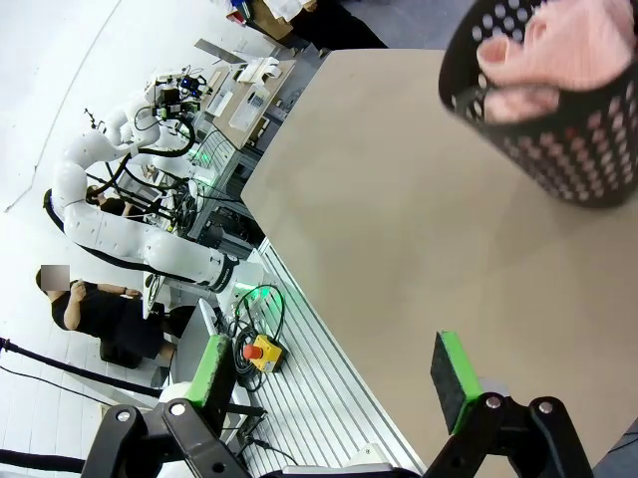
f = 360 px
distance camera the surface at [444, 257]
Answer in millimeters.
I'd say 508 mm.

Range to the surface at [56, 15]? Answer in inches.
Looks like 89 in.

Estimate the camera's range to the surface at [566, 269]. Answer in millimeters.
357 mm, roughly.

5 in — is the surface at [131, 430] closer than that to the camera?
yes

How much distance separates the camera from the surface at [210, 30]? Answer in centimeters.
Somewhere near 295 cm.

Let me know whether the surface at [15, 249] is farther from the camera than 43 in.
yes

